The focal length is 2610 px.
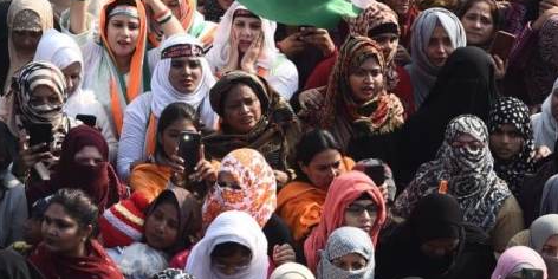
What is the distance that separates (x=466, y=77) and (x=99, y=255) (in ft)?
8.17

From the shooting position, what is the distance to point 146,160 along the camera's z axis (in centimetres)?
1236

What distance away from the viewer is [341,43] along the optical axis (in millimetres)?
13681

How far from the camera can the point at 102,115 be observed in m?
12.8

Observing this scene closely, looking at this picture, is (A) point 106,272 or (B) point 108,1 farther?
(B) point 108,1

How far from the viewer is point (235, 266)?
37.0ft

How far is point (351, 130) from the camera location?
500 inches

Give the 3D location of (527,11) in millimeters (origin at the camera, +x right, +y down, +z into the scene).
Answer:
(1313, -677, 13809)

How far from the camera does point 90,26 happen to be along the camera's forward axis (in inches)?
527

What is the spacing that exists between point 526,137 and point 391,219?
1.00 metres

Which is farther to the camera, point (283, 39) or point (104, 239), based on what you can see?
point (283, 39)

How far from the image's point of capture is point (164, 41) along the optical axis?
12.8m

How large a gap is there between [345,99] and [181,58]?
83cm

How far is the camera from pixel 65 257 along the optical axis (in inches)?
437

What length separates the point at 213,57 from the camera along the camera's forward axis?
43.5 ft

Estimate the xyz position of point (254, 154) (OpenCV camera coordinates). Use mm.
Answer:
(-109, 67, 11785)

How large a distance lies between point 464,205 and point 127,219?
158 cm

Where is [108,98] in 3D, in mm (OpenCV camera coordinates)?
(-850, -203, 12964)

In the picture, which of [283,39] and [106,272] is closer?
[106,272]

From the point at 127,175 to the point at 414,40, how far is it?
1.93m

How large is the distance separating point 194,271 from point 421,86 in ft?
8.50
